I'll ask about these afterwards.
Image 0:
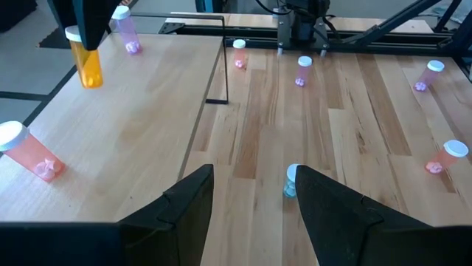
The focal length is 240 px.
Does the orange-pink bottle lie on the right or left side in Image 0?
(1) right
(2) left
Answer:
(2)
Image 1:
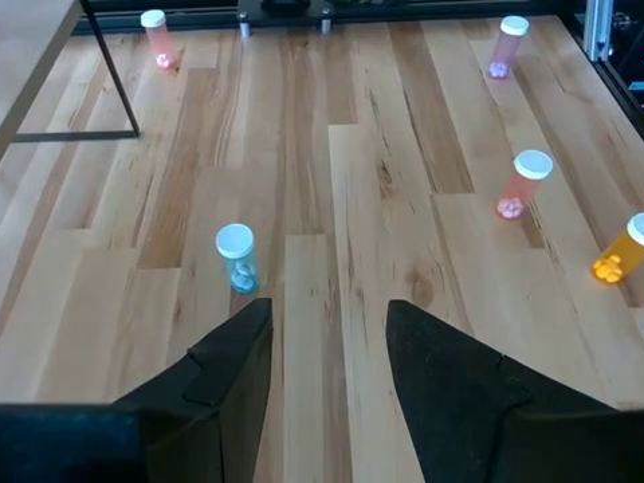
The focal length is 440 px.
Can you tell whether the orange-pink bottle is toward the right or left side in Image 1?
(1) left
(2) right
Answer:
(2)
